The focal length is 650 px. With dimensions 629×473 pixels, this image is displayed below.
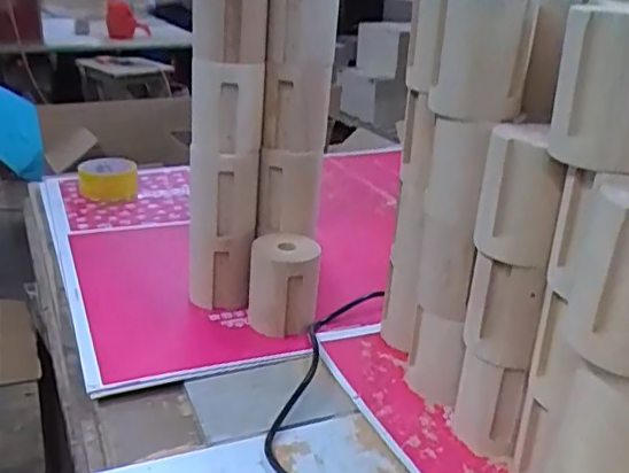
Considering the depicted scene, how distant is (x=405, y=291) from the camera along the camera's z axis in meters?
0.726

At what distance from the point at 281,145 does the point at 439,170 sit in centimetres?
26.5

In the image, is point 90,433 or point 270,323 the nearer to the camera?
point 90,433

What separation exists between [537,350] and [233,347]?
0.344 m

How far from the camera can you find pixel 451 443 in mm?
617

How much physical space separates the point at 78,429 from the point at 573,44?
556 millimetres

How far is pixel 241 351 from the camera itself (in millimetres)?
723

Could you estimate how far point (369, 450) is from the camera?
0.601m

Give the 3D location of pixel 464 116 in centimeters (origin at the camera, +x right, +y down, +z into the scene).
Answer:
(13.2, -10.5, 56.9)

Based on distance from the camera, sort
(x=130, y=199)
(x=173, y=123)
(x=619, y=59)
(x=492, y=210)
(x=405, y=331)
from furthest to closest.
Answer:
(x=173, y=123), (x=130, y=199), (x=405, y=331), (x=492, y=210), (x=619, y=59)

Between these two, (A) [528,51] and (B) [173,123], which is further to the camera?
(B) [173,123]

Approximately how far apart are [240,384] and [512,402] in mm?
271

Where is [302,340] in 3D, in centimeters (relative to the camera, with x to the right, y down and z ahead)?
(-1.4, 12.0, 75.2)

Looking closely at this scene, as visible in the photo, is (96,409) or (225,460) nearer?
(225,460)

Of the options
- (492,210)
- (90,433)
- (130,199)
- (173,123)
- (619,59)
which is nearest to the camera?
(619,59)

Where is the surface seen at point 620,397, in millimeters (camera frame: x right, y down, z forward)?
(192, 101, 407)

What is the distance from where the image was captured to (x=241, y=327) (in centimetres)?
78.6

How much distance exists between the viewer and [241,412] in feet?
2.055

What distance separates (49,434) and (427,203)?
2.211 feet

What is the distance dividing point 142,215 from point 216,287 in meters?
0.379

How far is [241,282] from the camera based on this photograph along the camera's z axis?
2.613ft

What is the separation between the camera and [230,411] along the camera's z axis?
2.071ft

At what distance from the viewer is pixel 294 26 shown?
77.5cm
